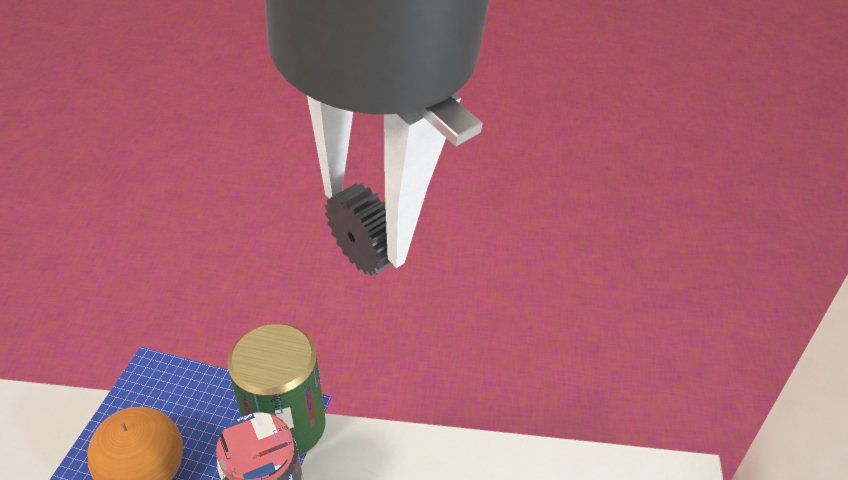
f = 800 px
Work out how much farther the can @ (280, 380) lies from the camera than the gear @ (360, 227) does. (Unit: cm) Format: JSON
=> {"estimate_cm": 25.5}
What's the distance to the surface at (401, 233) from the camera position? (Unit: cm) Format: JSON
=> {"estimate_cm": 37.9}
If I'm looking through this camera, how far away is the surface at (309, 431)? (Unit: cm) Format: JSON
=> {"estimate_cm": 71.1}
